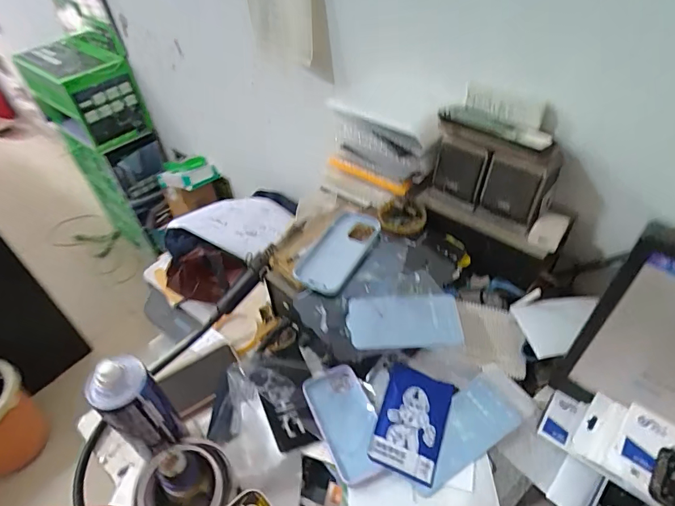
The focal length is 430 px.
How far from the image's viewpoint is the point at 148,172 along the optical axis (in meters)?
1.560

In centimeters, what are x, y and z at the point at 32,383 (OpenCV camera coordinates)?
(-105.0, 44.7, 147.1)

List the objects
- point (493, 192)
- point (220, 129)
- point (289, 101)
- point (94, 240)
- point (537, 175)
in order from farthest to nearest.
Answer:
point (94, 240)
point (220, 129)
point (289, 101)
point (493, 192)
point (537, 175)

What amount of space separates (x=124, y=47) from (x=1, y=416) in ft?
3.658

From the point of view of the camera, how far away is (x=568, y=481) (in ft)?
1.644

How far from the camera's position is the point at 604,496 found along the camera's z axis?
49.3 cm

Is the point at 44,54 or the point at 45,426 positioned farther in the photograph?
the point at 44,54

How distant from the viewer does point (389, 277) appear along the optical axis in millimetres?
597

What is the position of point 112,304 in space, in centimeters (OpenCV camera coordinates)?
(-96.3, 22.0, 183.2)

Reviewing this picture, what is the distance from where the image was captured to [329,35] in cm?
58.6

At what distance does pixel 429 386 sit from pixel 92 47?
1.472m

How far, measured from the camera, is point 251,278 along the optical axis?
686 millimetres

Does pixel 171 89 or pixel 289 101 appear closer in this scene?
pixel 289 101

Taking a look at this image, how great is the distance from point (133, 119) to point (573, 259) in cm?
139.2

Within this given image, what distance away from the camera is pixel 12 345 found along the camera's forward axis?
4.644 feet

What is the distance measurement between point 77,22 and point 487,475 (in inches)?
66.01

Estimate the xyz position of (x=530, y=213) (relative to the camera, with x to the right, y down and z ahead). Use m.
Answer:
(0.283, -0.059, 0.627)

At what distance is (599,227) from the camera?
0.655 meters

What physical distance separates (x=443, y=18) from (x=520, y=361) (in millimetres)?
442

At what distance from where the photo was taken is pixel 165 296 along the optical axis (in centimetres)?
100.6

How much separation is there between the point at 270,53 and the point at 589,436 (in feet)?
2.600

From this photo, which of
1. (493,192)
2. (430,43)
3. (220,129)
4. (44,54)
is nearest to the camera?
(430,43)

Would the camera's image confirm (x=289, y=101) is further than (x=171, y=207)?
No
